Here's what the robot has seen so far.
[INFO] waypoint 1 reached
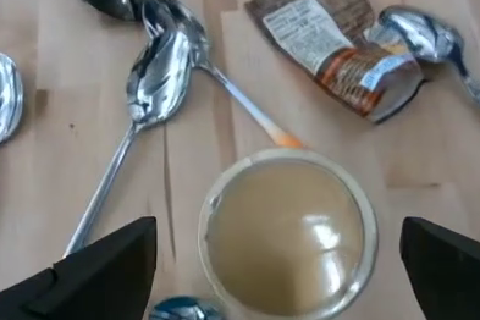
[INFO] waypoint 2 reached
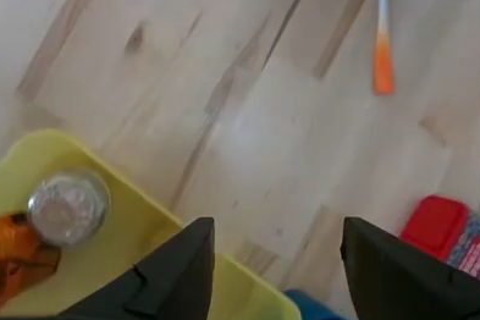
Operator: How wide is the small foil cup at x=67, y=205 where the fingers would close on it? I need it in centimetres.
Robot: About 4.0 centimeters.
